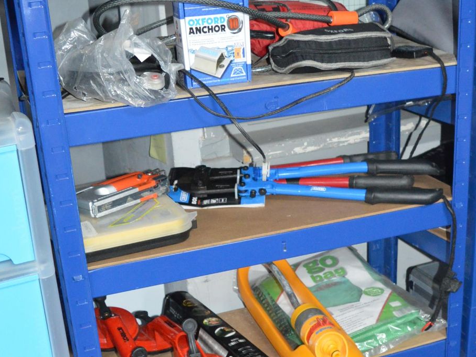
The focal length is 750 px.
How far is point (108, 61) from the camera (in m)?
1.263
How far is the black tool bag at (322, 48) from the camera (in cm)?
136.4
